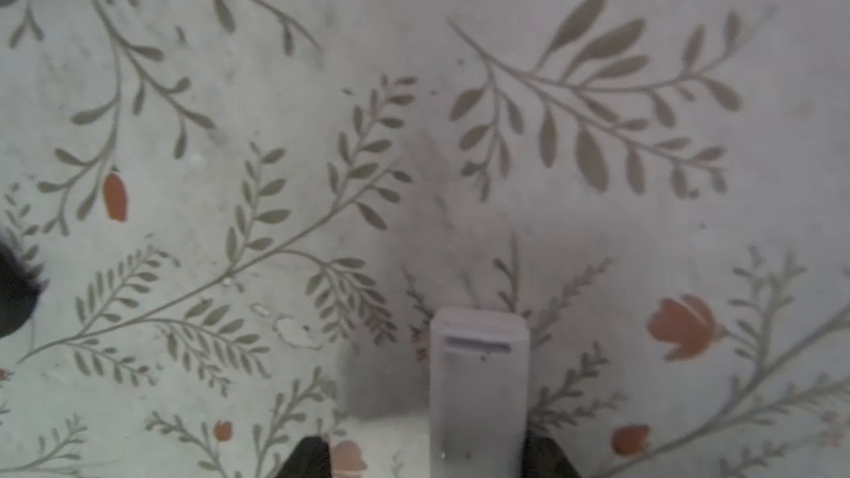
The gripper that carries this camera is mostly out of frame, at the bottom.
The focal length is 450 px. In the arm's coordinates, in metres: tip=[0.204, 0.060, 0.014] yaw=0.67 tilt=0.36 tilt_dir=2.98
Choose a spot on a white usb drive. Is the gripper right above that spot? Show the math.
White usb drive: at (476, 416)
Going straight down, the gripper lands at: (428, 466)
Gap right in the picture ≈ 0.011 m
Gap up in the picture ≈ 0.013 m
Picture right, in the arm's axes = (cos(yaw), sin(yaw)) = (cos(0.67), sin(0.67)) = (0.784, 0.621)
Picture up, in the arm's axes = (-sin(yaw), cos(yaw)) = (-0.621, 0.784)
Move = gap right × picture right + gap up × picture up = 0.011 × (0.784, 0.621) + 0.013 × (-0.621, 0.784) = (0.001, 0.017) m
Goal = tip + move = (0.204, 0.060) + (0.001, 0.017) = (0.205, 0.077) m
Length of the move = √(0.001² + 0.017²) = 0.017 m
Lined up (within 0.02 m)? 0.017 < 0.02, so yes
